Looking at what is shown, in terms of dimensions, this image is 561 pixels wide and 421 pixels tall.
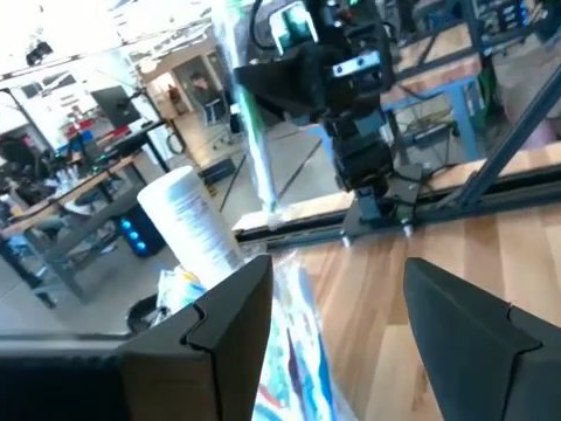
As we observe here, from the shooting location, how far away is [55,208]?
3.274 metres

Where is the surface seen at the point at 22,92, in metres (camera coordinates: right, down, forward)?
(-2.689, -1.231, 4.144)

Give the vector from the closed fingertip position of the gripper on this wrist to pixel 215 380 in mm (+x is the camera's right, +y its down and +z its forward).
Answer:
(-28, 6, -50)

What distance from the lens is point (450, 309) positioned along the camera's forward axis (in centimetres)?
7.5

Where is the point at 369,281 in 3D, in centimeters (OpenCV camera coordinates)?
(12.7, 10.0, 52.6)

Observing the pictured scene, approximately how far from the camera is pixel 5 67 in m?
4.112

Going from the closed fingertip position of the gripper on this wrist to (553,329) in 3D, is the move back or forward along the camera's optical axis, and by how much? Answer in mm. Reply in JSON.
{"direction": "back", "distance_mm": 47}

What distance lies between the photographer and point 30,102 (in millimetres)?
4161

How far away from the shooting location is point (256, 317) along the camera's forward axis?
8.0cm

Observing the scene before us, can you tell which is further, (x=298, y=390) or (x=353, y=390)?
(x=353, y=390)

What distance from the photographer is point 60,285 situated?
3.673 metres

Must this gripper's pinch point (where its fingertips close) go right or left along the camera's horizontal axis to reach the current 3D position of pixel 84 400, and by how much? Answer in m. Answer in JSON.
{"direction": "left", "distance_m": 0.037}

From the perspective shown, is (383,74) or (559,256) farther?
(559,256)

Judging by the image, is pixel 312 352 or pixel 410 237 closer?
pixel 312 352

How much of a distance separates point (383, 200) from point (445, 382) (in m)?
0.547

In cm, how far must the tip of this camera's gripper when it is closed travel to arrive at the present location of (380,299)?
40.3

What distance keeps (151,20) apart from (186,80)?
73.9 cm

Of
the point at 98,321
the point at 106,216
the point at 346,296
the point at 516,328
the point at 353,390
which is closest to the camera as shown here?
the point at 516,328

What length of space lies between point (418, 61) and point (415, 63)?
20mm

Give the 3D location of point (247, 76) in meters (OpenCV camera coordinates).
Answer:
(-0.025, -0.105, 0.300)

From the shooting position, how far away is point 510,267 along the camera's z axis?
0.424 meters

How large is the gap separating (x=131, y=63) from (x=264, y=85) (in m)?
4.749

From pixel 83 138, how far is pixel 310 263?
150.65 inches

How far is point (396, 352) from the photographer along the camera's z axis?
401 millimetres

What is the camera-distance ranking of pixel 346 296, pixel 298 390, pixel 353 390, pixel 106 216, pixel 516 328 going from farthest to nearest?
pixel 106 216 > pixel 346 296 > pixel 353 390 > pixel 298 390 > pixel 516 328

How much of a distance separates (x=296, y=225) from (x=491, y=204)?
14.13 inches

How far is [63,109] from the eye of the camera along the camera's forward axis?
4.281m
